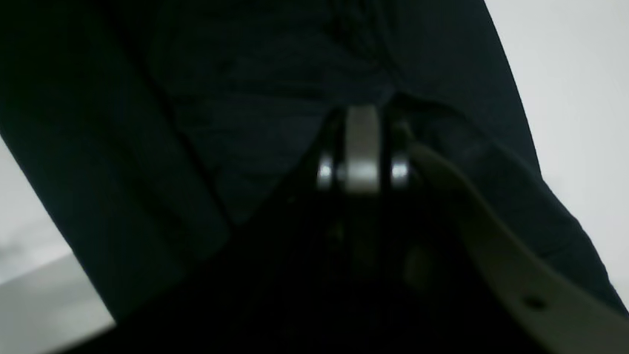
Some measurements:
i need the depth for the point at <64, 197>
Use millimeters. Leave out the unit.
263
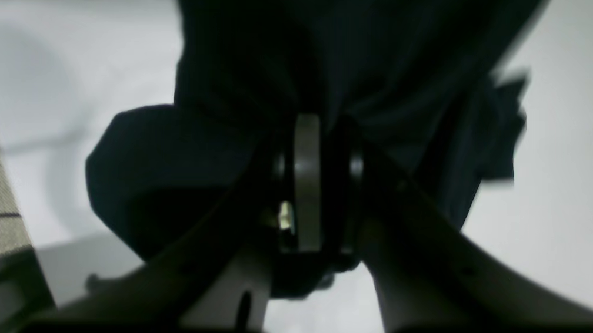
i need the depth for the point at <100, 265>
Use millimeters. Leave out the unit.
257
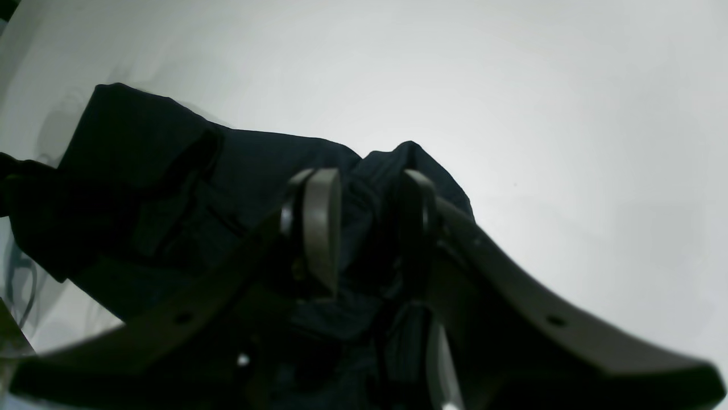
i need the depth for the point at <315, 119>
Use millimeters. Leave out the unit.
287
